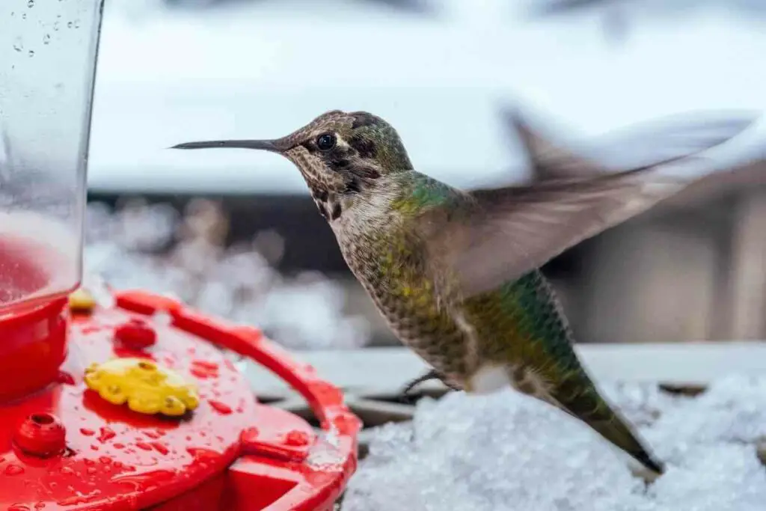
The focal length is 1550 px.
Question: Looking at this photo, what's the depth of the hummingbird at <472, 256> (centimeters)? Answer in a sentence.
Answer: The depth is 24.3 cm.

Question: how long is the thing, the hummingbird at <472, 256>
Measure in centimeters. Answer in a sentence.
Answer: That's around 9.3 cm.

